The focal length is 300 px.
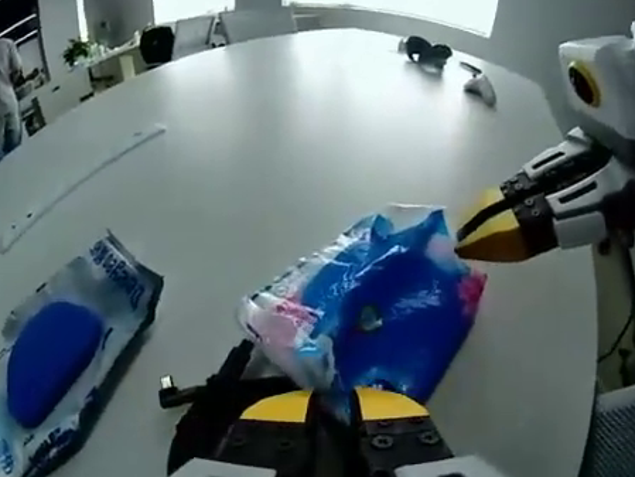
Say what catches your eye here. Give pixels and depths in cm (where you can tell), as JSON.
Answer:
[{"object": "blue plastic packet", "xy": [389, 305], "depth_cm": 15.1}, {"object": "white table", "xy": [268, 113], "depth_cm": 40.2}, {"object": "long clear ruler", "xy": [77, 184]}]

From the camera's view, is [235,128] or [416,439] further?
[235,128]

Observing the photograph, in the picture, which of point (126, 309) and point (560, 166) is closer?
point (560, 166)

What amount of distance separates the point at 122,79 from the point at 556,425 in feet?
14.160

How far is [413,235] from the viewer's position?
0.171 m

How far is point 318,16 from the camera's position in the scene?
6.323ft

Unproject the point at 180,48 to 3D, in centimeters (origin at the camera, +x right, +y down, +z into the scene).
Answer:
(-102.6, -144.4, 174.7)

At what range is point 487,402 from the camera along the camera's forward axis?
138mm

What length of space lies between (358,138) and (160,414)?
341 millimetres

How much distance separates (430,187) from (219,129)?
274 millimetres

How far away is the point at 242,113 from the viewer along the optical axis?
0.404m

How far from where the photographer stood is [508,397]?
13.8 cm

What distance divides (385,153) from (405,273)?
0.204 m

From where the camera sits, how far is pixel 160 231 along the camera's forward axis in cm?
23.2

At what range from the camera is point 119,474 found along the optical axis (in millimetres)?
99

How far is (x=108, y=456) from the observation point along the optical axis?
0.346 feet

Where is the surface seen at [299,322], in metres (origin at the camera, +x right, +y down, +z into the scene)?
(-0.008, 0.037, 0.128)

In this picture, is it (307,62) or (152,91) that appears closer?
(152,91)
